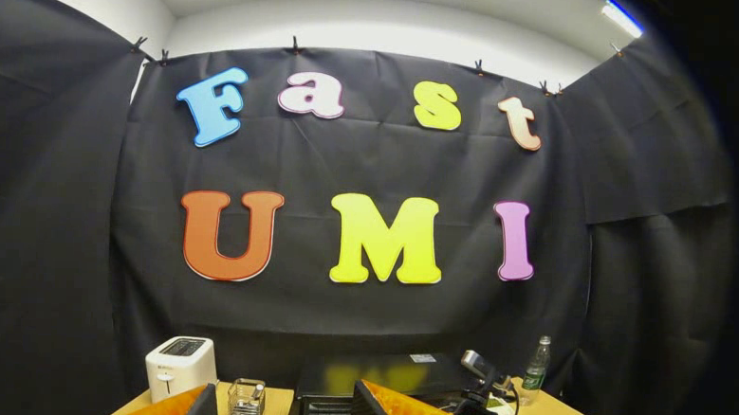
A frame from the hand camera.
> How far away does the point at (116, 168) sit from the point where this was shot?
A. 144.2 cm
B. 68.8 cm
B
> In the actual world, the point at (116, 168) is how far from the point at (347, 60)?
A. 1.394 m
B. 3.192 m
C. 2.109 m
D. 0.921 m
D
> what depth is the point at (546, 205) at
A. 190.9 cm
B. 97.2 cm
B
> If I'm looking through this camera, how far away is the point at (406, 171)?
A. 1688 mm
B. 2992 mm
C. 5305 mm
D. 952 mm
D
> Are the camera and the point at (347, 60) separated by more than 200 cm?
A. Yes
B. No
B
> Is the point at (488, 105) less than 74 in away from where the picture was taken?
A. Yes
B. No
A
